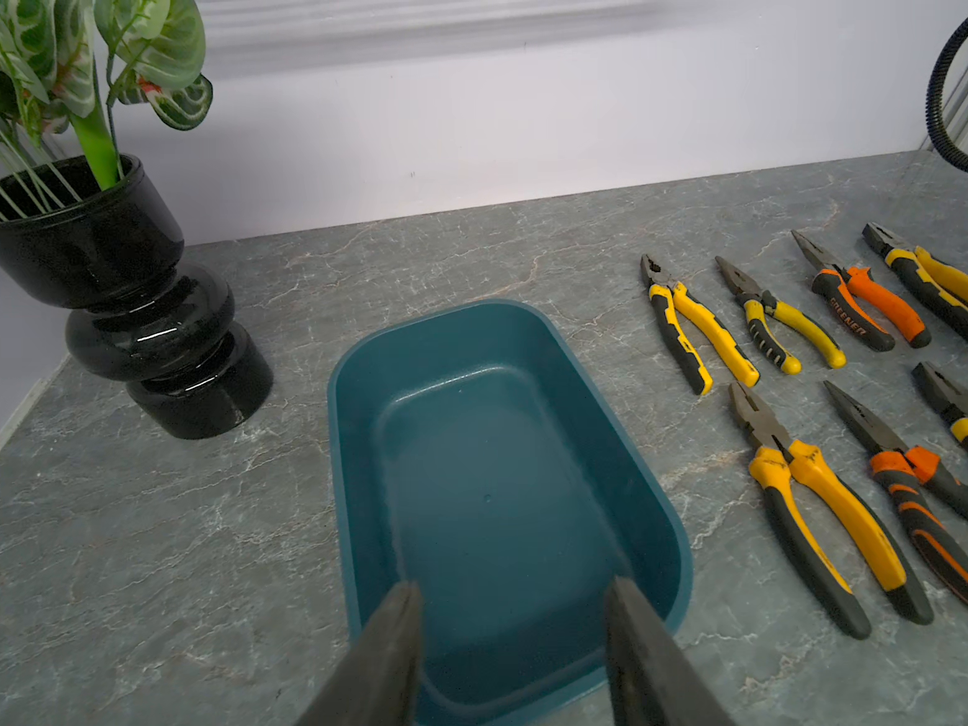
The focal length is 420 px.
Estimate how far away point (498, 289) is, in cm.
45.4
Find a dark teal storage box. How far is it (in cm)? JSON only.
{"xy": [502, 491], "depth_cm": 29.6}
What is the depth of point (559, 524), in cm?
28.0
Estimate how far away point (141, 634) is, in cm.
25.5
